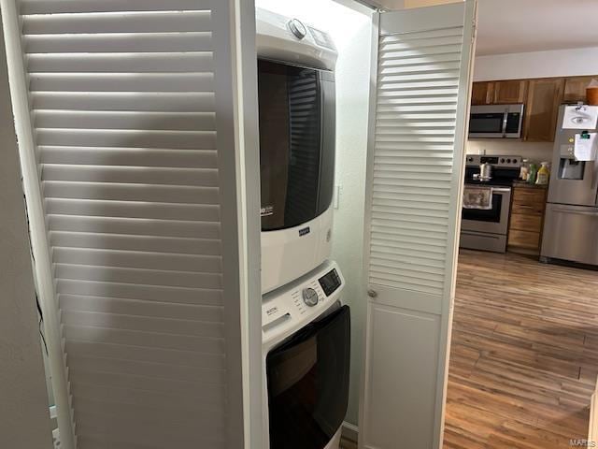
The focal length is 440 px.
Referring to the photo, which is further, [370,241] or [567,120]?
[567,120]

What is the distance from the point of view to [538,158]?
5652mm

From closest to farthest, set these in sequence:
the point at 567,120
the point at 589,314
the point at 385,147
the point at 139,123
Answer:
1. the point at 139,123
2. the point at 385,147
3. the point at 589,314
4. the point at 567,120

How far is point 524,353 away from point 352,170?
84.4 inches

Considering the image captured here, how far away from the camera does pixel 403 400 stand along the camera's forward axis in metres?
1.86

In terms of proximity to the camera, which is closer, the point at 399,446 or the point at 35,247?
the point at 35,247

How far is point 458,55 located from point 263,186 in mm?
855

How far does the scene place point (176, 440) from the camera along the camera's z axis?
0.81 meters

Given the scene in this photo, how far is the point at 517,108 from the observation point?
5.35m

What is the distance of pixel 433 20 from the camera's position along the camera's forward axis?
1521mm

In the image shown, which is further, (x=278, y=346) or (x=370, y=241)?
(x=370, y=241)

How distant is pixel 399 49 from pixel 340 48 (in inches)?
11.3

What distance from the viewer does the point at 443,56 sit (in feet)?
5.04

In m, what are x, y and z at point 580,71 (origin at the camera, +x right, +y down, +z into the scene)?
(3.38, -1.83, 5.23)

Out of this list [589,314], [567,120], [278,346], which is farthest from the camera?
[567,120]

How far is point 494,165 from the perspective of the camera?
5.70 m

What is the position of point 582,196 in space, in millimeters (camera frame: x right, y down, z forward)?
(3108, -302, 4785)

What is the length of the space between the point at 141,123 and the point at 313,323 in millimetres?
1024

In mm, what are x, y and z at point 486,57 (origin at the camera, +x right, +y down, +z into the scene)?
(2444, -2176, 5695)

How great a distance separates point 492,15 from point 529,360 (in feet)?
9.05

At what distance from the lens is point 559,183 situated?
491cm

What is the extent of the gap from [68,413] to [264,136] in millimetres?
785

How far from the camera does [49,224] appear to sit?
74 centimetres
